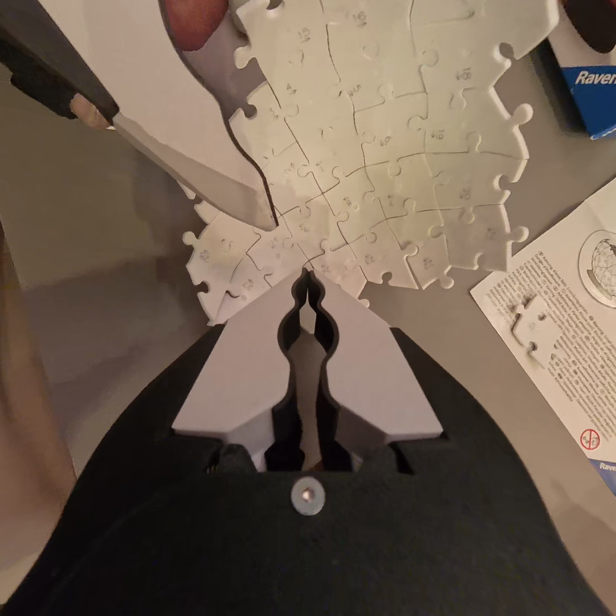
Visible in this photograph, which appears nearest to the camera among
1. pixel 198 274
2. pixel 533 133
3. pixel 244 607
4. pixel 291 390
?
pixel 244 607

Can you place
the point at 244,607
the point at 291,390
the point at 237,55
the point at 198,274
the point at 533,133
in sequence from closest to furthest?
the point at 244,607, the point at 291,390, the point at 237,55, the point at 198,274, the point at 533,133

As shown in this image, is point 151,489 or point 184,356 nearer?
point 151,489

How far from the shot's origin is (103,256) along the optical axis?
0.471ft

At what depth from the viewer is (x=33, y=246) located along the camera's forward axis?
140 mm

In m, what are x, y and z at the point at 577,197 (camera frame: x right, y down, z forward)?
(0.174, -0.071, 0.181)

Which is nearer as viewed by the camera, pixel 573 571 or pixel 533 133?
pixel 573 571

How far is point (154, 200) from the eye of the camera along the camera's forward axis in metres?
0.149

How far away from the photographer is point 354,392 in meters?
0.074

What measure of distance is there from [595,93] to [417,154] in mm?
147

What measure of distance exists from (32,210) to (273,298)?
0.451 ft

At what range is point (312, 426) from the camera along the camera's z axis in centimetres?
15.0

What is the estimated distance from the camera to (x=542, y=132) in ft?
0.594

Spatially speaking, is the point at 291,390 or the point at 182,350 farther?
the point at 182,350

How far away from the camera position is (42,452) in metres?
0.143

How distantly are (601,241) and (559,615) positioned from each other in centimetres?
22.3

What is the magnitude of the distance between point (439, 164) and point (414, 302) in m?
0.076

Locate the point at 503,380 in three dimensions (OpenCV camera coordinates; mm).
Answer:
(113, 42, 165)

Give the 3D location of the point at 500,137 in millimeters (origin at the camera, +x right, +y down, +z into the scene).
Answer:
(65, -57, 94)

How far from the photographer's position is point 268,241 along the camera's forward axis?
146 mm

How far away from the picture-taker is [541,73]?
18.4 cm

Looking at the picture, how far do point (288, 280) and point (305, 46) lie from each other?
0.265ft

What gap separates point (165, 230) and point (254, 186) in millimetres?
80
